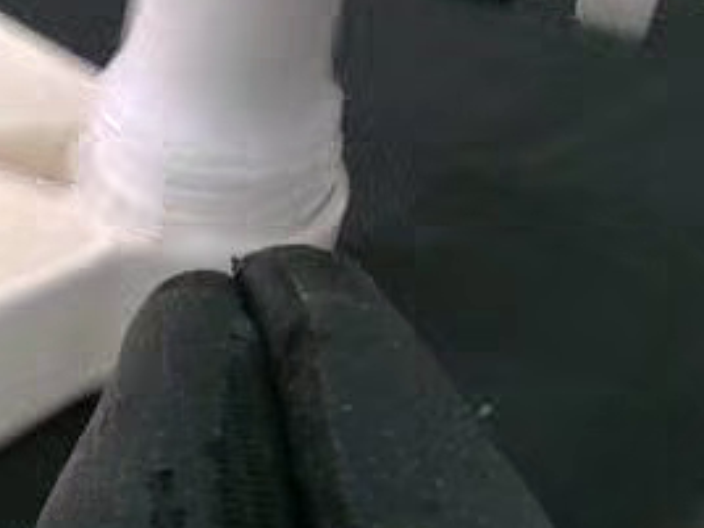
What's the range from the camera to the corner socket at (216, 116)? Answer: That's 20.4 cm.
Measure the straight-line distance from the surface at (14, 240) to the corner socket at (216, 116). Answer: Best guess: 5.0 cm.
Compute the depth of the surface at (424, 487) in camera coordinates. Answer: Looks like 6.6 cm.
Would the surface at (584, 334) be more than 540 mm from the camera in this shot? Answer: No
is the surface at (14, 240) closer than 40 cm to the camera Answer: Yes
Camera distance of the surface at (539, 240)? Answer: Close to 30.9 cm.
